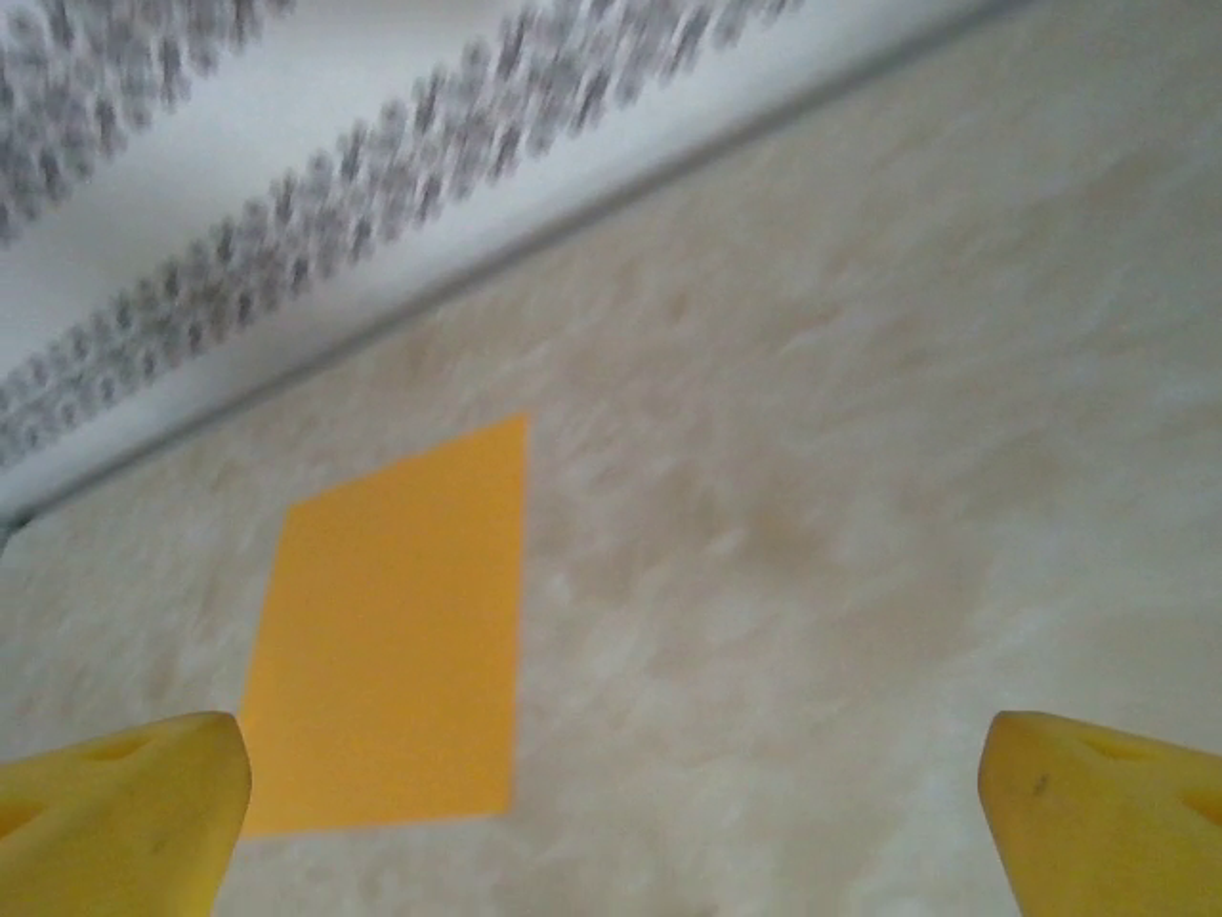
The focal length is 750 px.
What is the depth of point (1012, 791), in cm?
8.7
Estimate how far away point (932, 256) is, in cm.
30.4
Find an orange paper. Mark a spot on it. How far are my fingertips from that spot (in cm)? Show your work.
Where the fingertips would meet: pixel (616, 750), depth ≈ 9.3 cm
Orange paper: pixel (379, 688), depth ≈ 36.6 cm
Forward = object depth - fingertip depth = 36.6 - 9.3 = 27.3 cm
Right of the fingertips ≈ -11.4 cm
Down from the fingertips ≈ 7.3 cm
Straight-line distance = √(forward² + right² + down²) = √(27.3² + (-11.4)² + 7.3²) = 30.5 cm
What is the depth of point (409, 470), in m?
0.430
